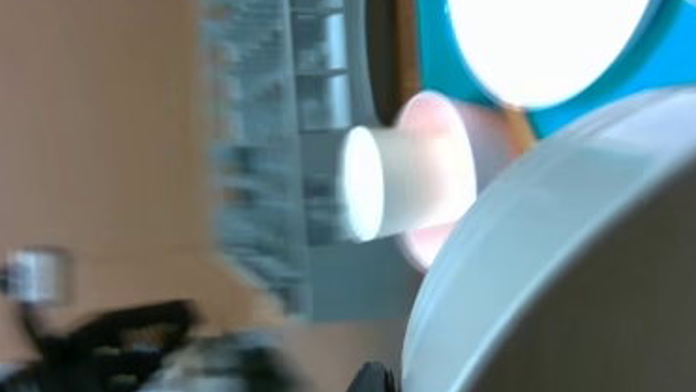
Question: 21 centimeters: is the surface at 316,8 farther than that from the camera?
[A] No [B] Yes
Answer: [B]

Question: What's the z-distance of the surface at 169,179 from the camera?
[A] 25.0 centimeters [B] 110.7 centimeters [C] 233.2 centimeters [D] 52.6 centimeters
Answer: [B]

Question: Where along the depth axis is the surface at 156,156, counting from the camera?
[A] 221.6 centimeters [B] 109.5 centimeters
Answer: [B]

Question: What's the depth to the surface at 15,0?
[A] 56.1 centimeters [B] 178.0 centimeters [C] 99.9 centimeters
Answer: [C]

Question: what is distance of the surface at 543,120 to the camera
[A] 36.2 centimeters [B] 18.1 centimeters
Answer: [A]

